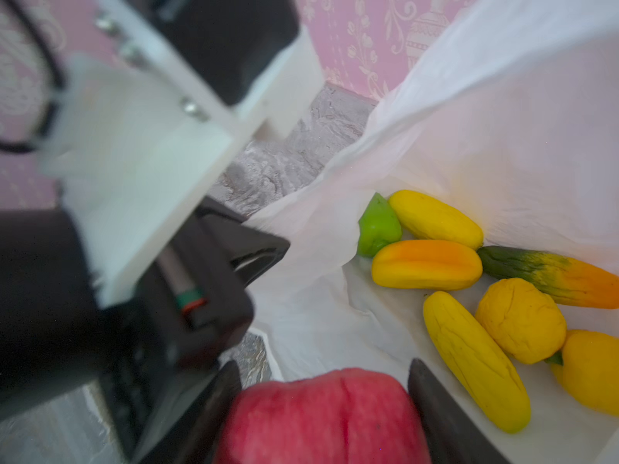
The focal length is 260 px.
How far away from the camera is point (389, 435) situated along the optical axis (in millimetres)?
68

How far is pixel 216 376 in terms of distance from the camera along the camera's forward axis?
8.8 centimetres

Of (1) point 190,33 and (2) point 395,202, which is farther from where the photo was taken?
(2) point 395,202

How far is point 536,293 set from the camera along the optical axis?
242 mm

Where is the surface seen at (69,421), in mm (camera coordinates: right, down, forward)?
(-243, 180, 283)

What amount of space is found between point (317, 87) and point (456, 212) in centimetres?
30.2

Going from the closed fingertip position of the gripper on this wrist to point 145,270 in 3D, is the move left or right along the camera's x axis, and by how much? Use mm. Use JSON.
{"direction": "left", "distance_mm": 52}

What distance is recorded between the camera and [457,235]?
1.015 ft

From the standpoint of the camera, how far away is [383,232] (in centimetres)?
30.6

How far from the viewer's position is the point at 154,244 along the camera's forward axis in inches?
2.93

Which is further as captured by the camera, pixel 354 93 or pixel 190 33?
pixel 354 93

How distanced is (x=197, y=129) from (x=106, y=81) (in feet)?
0.079

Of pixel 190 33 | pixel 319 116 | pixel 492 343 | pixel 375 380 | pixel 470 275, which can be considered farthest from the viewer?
pixel 319 116

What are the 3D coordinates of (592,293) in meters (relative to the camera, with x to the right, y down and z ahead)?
(0.274, 0.056, 0.238)

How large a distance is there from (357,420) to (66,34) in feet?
1.756

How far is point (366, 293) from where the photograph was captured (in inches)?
12.65

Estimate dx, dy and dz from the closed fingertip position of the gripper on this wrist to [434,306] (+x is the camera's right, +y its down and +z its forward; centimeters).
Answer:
(13.0, 2.7, 17.9)

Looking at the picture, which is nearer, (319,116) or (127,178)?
(127,178)

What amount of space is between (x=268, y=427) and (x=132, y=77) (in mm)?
90

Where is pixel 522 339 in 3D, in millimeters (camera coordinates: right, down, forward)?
(202, 96, 238)

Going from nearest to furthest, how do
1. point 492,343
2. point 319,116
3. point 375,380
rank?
point 375,380
point 492,343
point 319,116

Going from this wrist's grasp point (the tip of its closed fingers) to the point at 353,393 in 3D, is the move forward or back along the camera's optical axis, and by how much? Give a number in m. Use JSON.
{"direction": "back", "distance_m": 0.020}

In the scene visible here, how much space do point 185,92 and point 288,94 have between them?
0.091 feet

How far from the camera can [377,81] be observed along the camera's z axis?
54.4 cm

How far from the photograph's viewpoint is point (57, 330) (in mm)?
72

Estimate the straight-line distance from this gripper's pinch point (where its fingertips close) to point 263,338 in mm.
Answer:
226
